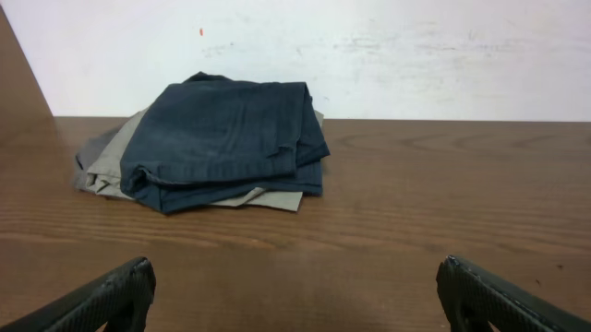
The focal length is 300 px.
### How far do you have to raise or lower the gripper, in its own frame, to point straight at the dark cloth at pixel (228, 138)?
Down by 7.7 cm.

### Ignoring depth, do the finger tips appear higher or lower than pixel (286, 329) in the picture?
Higher.

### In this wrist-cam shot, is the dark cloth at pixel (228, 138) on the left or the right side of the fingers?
Left.

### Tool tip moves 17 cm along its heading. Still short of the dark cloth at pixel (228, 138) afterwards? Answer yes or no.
Yes.

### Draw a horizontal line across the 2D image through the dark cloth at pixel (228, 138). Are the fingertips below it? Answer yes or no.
Yes.

